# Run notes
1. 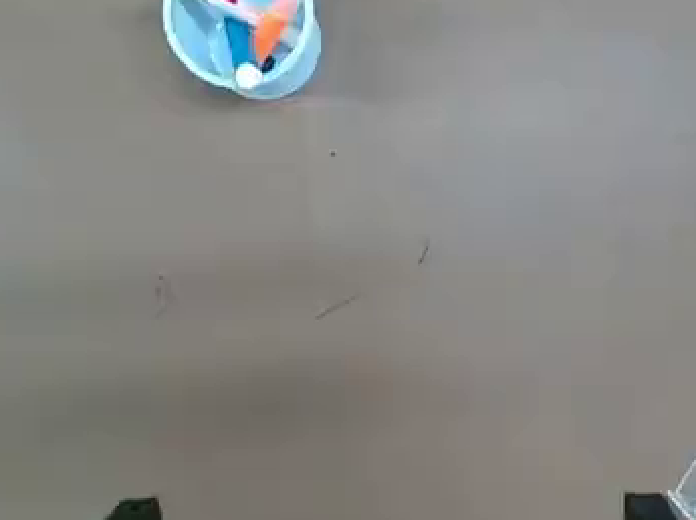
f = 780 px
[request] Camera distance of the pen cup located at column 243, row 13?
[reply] 50 cm
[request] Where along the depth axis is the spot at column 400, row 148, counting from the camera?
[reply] 57 cm
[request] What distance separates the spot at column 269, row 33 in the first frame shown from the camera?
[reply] 49 cm
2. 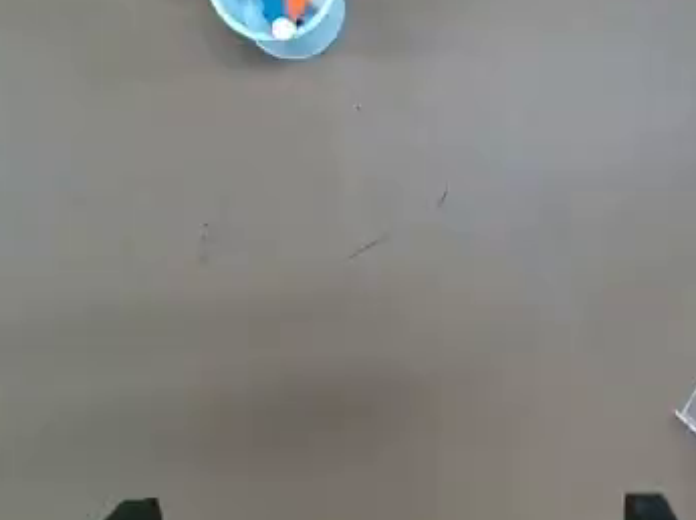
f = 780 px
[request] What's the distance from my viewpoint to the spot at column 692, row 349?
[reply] 62 cm
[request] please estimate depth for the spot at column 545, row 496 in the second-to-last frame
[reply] 59 cm
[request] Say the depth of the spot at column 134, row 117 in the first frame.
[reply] 59 cm
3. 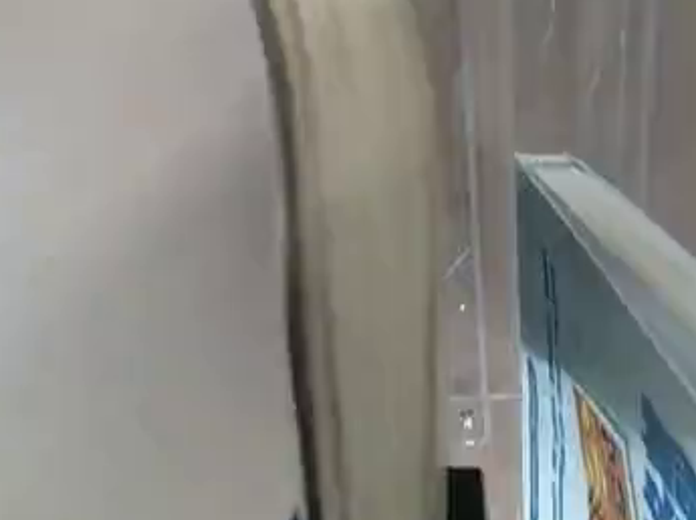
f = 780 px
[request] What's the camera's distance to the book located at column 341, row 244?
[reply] 10 cm
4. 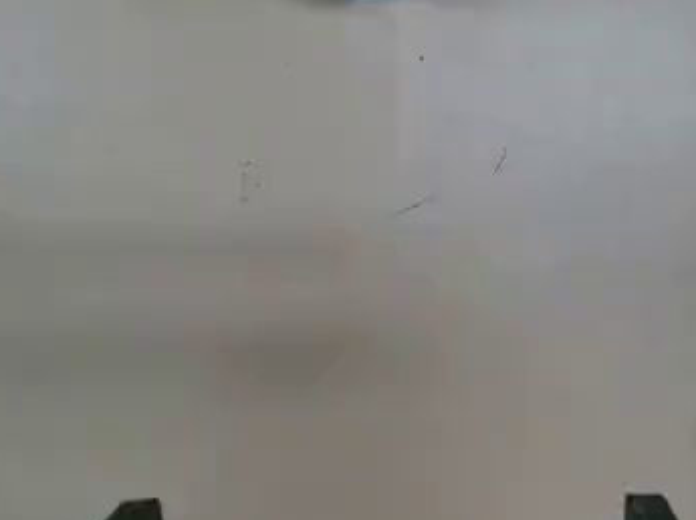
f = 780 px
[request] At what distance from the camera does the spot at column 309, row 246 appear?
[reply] 62 cm
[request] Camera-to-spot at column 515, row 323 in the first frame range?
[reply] 58 cm
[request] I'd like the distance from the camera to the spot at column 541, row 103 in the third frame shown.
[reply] 33 cm
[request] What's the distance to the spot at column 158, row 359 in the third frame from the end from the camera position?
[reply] 66 cm
